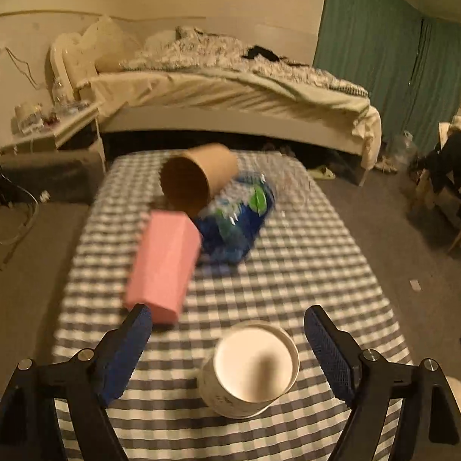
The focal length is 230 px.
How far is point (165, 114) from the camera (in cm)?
114.4
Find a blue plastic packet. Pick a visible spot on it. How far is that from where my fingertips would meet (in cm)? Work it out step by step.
Where the fingertips would meet: at (227, 306), depth ≈ 13.1 cm
Blue plastic packet: at (236, 221), depth ≈ 23.2 cm
Forward = object depth - fingertip depth = 23.2 - 13.1 = 10.1 cm
Right of the fingertips ≈ 0.9 cm
Down from the fingertips ≈ -5.8 cm
Distance = √(forward² + right² + down²) = √(10.1² + 0.9² + (-5.8)²) = 11.7 cm
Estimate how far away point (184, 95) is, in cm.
109.0
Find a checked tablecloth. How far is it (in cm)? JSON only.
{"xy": [312, 259], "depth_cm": 29.3}
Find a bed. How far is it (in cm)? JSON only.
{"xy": [236, 88], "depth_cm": 107.7}
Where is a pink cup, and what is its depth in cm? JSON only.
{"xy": [164, 265], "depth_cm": 19.8}
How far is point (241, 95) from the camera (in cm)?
110.6
